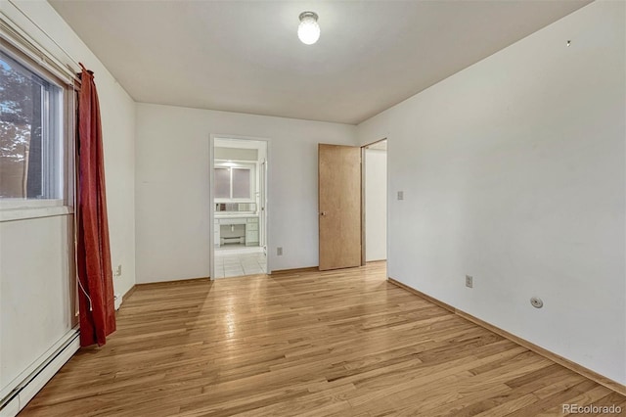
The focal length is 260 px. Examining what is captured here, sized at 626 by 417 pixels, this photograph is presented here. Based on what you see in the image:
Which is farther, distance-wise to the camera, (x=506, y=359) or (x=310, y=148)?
(x=310, y=148)

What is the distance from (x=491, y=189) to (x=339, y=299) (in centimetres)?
193

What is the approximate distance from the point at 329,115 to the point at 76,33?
2.94 meters

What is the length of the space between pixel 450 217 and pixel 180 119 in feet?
12.0

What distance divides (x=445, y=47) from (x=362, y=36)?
76 cm

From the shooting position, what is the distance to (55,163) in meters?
1.88

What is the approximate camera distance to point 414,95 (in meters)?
3.25

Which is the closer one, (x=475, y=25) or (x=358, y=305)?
(x=475, y=25)

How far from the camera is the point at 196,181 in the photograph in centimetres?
373

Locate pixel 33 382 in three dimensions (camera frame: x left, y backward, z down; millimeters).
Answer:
(1633, -1532, 1015)

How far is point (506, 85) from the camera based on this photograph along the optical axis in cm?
224

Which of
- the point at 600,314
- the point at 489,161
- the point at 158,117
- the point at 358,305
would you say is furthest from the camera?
the point at 158,117

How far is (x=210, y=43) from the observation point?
215 centimetres

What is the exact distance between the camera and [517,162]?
7.07 feet

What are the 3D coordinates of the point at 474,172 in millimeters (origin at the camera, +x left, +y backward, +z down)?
(-1553, -2514, -342)

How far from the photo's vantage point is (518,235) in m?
2.16

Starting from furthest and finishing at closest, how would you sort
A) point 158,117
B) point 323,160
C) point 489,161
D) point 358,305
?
1. point 323,160
2. point 158,117
3. point 358,305
4. point 489,161

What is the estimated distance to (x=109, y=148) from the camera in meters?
2.62

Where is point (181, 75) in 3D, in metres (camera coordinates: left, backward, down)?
(1.37, -2.72, -1.38)

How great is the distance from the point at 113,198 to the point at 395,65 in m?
3.14

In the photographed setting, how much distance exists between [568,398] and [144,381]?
102 inches

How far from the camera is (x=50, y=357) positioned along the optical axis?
1697 mm
